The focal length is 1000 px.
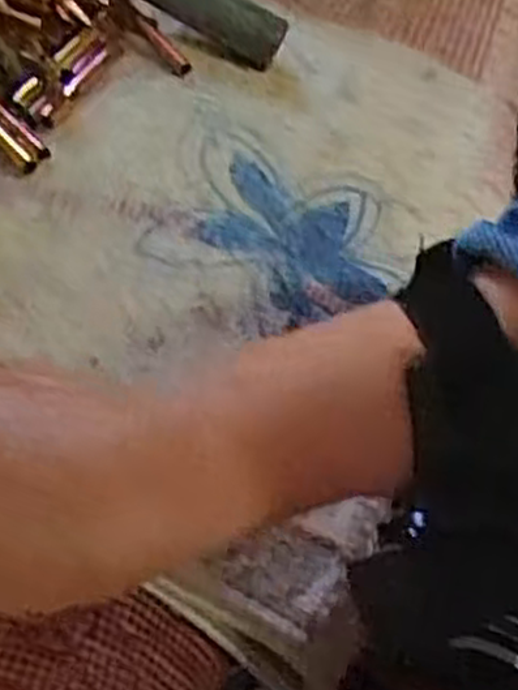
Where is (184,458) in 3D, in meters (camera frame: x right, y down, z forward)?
(-0.019, 0.029, 0.252)

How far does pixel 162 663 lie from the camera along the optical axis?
12.03 inches

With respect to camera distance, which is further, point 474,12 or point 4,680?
point 474,12

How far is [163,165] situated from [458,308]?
18.8 cm

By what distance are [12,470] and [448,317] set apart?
0.399ft

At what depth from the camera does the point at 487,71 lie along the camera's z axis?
1.799 ft

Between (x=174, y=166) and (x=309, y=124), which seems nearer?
(x=174, y=166)

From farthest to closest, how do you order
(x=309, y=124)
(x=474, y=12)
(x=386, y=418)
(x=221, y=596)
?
(x=474, y=12) > (x=309, y=124) > (x=221, y=596) > (x=386, y=418)

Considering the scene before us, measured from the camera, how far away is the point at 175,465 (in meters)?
0.252

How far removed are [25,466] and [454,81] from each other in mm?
356

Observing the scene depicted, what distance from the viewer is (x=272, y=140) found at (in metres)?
0.451

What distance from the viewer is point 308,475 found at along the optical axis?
0.837ft

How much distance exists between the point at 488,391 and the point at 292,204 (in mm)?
187

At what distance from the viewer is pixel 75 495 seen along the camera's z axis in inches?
9.97

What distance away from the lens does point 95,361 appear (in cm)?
35.6

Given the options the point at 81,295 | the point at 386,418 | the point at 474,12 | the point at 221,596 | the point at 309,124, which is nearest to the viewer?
the point at 386,418

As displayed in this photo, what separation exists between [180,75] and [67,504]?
10.42 inches

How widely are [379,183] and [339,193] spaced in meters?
0.020

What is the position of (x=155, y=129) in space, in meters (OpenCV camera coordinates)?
(-0.043, -0.089, 0.435)

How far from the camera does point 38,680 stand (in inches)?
11.05

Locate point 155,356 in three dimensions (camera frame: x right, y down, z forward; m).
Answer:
(-0.036, 0.005, 0.360)

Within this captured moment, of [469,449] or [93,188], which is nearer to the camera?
[469,449]

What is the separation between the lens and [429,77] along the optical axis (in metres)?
0.514
